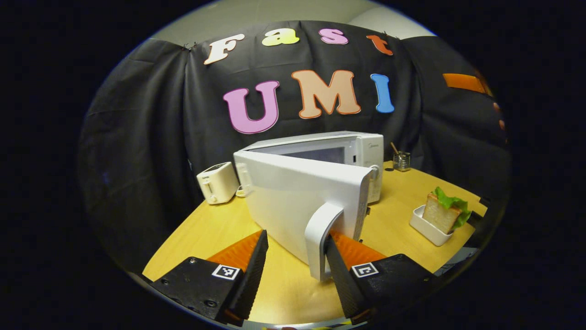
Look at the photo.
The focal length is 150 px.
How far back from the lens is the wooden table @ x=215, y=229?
I'd say 37.7 cm.
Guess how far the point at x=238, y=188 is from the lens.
Looks like 69.8 cm.
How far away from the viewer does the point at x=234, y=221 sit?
Estimated at 42.7 cm.
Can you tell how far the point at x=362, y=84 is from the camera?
About 63.0 cm.
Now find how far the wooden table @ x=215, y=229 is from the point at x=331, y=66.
It comes to 99.3 cm.
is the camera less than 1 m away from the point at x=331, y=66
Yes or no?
Yes.
